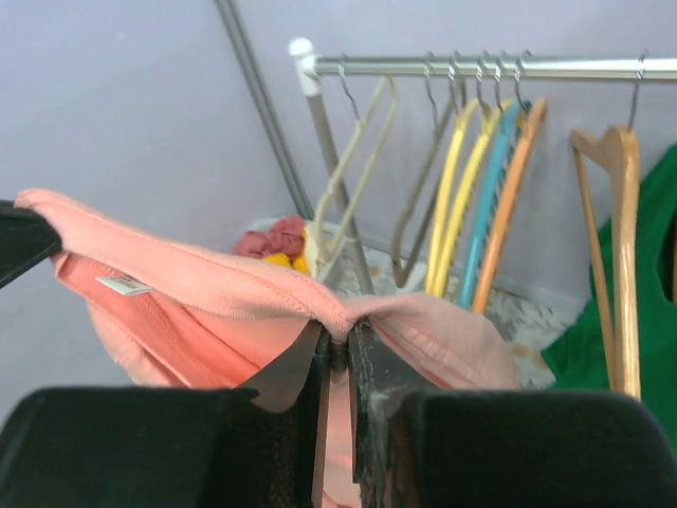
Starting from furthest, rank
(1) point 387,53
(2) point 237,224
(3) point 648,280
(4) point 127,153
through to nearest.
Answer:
1. (2) point 237,224
2. (4) point 127,153
3. (1) point 387,53
4. (3) point 648,280

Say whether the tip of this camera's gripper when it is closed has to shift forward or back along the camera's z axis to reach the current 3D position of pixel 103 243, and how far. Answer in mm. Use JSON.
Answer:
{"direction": "forward", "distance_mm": 38}

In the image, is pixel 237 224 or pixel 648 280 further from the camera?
pixel 237 224

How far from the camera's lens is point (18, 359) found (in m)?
0.70

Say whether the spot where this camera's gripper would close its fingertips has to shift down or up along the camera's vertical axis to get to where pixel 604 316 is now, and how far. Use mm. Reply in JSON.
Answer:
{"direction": "down", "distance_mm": 38}

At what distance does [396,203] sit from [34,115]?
2.167 feet

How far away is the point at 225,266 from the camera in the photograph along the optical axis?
0.507ft

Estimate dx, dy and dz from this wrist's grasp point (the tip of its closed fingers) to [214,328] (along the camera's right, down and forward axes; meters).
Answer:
(-0.058, 0.013, 0.040)

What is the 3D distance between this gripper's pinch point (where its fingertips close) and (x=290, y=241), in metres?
0.79

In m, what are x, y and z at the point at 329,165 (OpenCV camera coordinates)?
(-0.018, -0.132, 0.586)

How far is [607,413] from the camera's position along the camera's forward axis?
3.3cm

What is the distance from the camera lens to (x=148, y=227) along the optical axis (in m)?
0.82

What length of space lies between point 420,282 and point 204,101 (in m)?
0.58

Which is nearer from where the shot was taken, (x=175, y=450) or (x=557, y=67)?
(x=175, y=450)

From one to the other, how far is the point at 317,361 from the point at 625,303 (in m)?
0.33

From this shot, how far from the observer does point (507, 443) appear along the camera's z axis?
3.1cm

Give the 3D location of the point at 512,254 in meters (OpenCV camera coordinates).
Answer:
(0.334, -0.008, 0.810)

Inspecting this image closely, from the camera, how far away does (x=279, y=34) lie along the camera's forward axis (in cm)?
77.5

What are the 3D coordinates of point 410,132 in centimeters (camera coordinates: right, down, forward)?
(12.5, -22.9, 75.1)

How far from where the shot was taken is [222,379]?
19.7 centimetres

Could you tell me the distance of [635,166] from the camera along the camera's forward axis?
0.33 m

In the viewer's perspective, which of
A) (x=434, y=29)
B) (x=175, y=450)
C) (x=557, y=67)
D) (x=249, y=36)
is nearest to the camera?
(x=175, y=450)

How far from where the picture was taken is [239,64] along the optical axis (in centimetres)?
86.3

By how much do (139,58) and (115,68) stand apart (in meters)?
0.04

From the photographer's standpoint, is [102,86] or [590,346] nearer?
[590,346]

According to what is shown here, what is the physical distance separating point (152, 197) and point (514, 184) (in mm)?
681

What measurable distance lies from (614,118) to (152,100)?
74.2 cm
